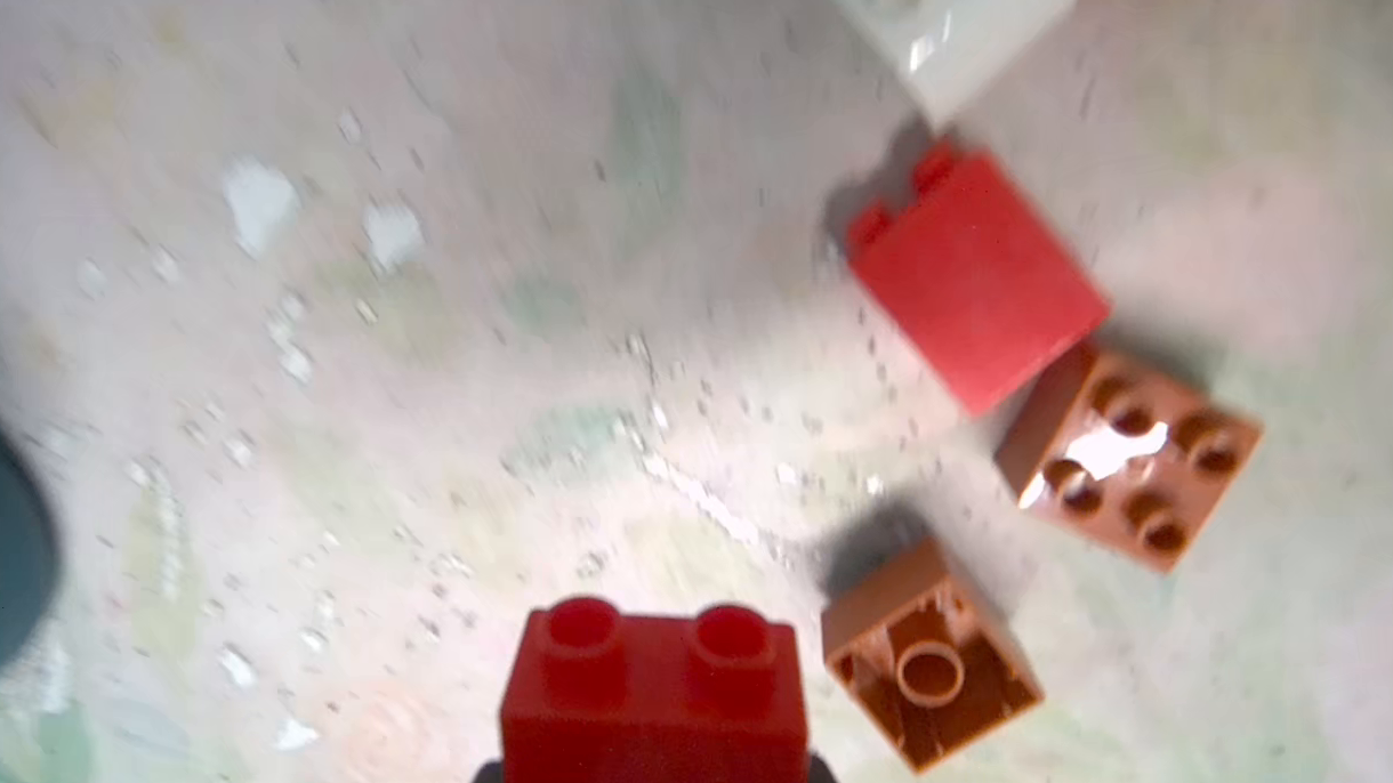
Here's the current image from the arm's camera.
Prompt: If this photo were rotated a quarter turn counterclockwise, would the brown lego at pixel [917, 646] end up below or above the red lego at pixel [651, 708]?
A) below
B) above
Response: B) above

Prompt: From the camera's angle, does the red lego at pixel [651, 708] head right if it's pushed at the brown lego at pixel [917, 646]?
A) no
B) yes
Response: B) yes

